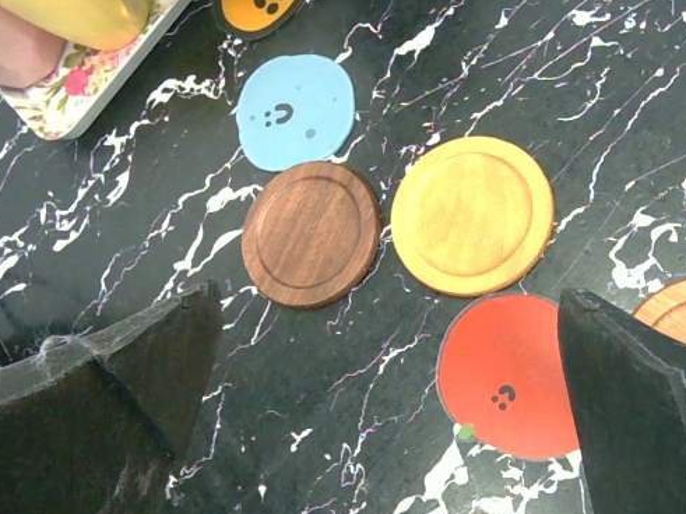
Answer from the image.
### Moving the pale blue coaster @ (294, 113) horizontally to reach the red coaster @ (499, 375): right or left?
Right.

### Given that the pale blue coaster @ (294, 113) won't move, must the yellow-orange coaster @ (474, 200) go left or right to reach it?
Left.

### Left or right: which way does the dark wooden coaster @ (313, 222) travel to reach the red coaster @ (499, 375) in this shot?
Right.

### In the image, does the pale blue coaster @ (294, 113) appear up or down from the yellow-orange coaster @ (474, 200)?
Up.

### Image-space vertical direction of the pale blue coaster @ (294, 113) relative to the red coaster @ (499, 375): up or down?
Up.

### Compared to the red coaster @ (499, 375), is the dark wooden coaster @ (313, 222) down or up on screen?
Up.

